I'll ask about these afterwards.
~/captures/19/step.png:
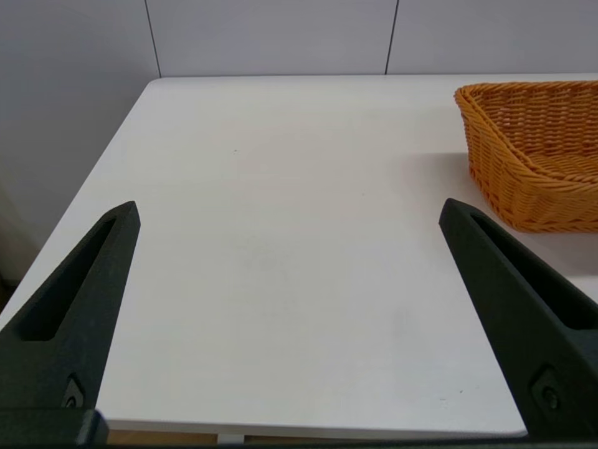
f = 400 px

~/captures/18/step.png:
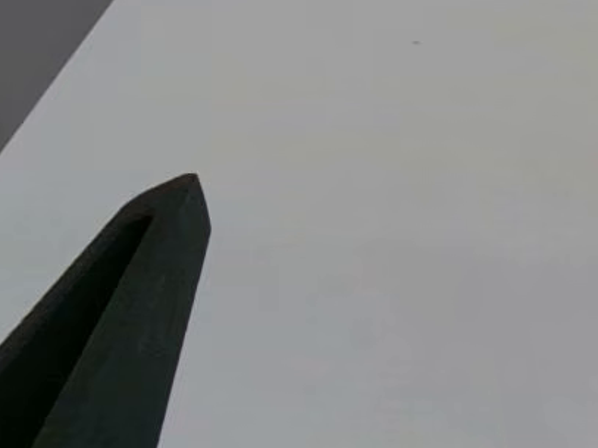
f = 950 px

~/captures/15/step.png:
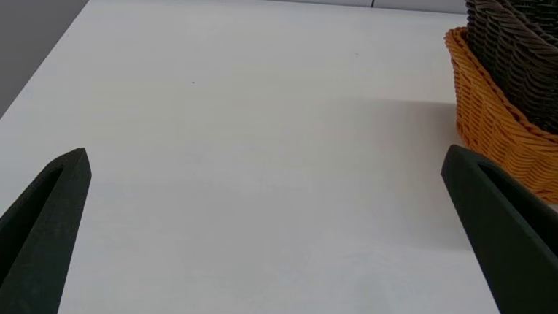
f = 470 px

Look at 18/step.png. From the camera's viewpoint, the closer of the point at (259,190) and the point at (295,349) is the point at (295,349).
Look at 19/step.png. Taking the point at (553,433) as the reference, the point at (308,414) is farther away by 0.196 m.
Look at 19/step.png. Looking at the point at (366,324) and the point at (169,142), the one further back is the point at (169,142).
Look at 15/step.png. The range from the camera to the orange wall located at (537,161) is 0.376 m.
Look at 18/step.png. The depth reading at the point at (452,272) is 0.384 m.
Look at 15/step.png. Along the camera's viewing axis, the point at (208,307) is 0.306 m out.
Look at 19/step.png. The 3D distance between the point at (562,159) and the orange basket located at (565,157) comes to 0.006 m.
